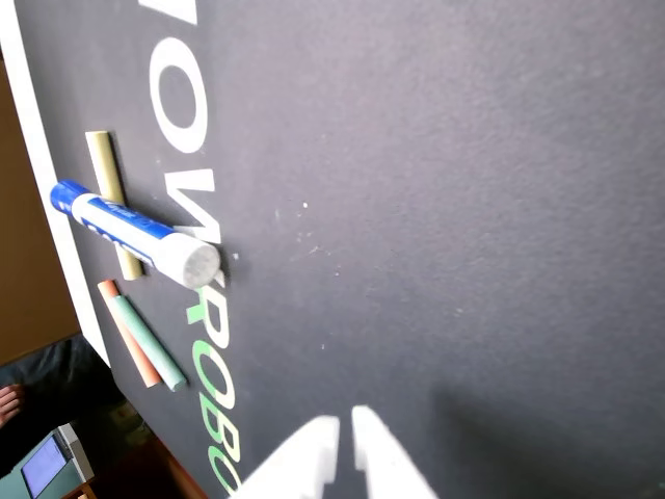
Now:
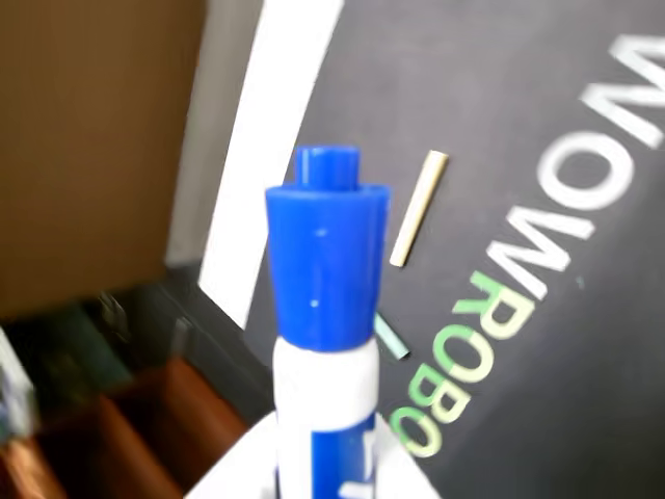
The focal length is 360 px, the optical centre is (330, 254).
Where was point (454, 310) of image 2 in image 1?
[189, 321]
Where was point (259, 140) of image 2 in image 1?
[43, 171]
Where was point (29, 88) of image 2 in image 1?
out of view
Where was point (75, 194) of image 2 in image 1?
out of view
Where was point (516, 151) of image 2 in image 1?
[139, 100]
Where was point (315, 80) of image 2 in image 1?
[39, 92]
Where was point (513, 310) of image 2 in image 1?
[217, 309]
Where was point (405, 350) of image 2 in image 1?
[174, 379]
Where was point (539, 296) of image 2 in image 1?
[224, 285]
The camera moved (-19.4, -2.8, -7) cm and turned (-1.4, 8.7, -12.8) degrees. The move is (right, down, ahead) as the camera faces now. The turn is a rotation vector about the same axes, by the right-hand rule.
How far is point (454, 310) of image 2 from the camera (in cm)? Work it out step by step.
Match in image 1: (189, 321)
Lens distortion: small
Corrected for the turn = (189, 321) rotated by (1.4, -8.7, 12.8) degrees = (111, 275)
Shift in x = 111 - 454 = -343 px
Pixels from centre = 111 - 330 = -219 px
Depth = (focal length * move right - pixels from centre * move ahead) / shift = (360 * (-19.4) - (-219) * (-7)) / (-343) = (-6984 - 1533) / (-343) = -8517 / (-343) = 24.8 cm
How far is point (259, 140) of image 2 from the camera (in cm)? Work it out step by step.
Match in image 1: (43, 171)
Lens distortion: small
Corrected for the turn = (43, 171) rotated by (1.4, -8.7, 12.8) degrees = (-30, 71)
Shift in x = -30 - 259 = -289 px
Pixels from centre = -30 - 330 = -360 px
Depth = (focal length * move right - pixels from centre * move ahead) / shift = (360 * (-19.4) - (-360) * (-7)) / (-289) = (-6984 - 2520) / (-289) = -9504 / (-289) = 32.9 cm
